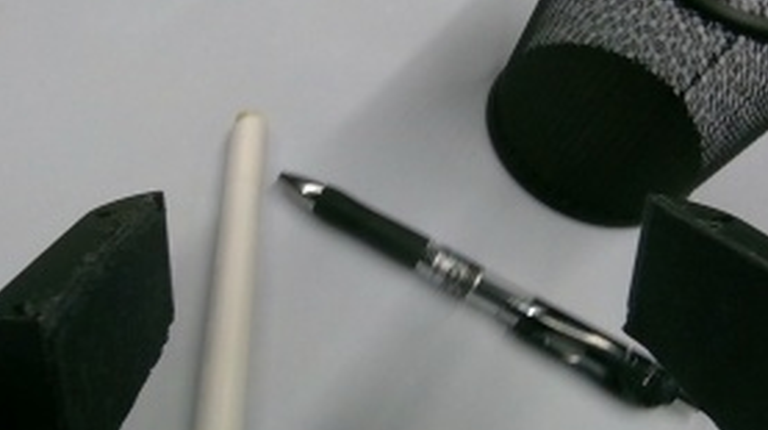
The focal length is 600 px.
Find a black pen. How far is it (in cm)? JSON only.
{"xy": [542, 325], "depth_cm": 18.5}
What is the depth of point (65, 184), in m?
0.201
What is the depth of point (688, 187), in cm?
19.6
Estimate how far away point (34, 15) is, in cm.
23.7
